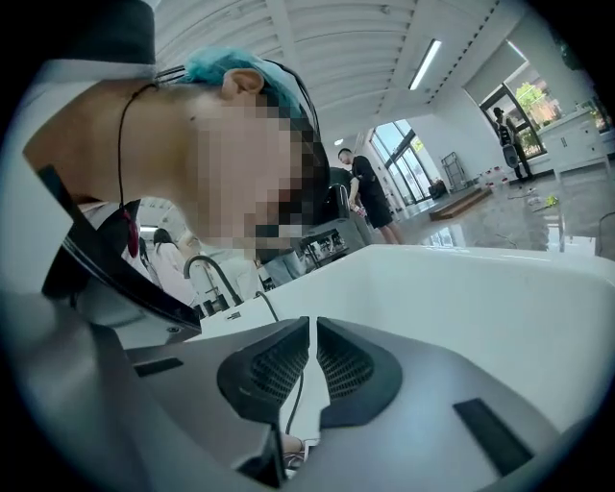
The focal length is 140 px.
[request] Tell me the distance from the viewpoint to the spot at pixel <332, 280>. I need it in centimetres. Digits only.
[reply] 53.0
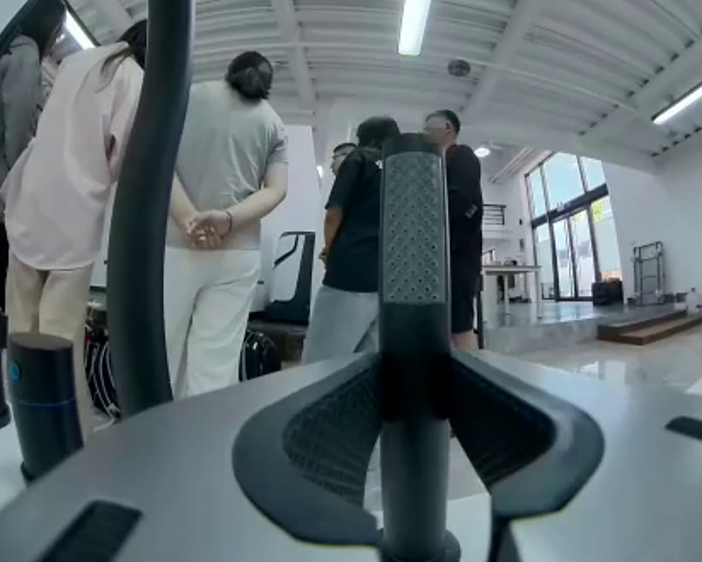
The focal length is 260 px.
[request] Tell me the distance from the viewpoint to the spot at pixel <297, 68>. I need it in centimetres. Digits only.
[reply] 194.9
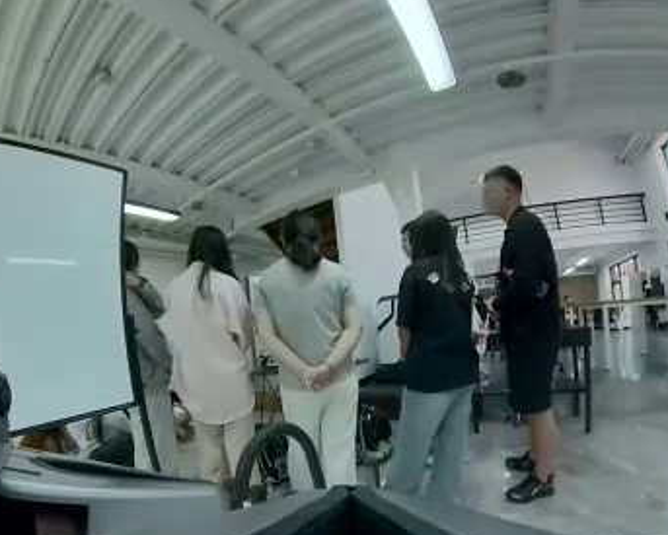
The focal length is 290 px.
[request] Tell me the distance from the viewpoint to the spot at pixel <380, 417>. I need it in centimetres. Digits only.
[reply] 189.2
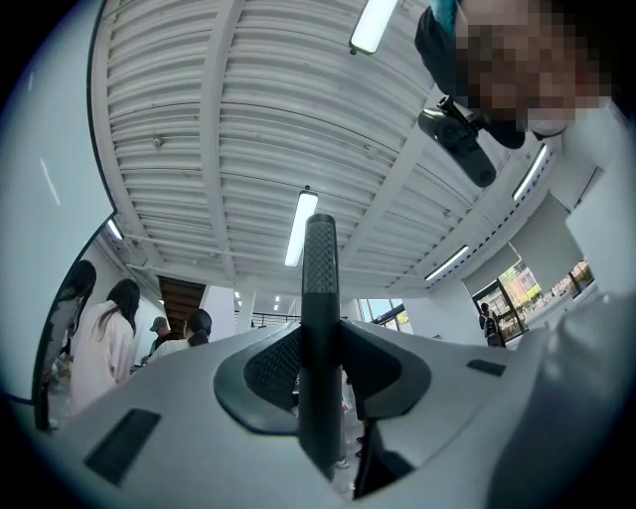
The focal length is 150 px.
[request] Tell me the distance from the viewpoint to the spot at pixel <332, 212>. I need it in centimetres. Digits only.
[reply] 182.2
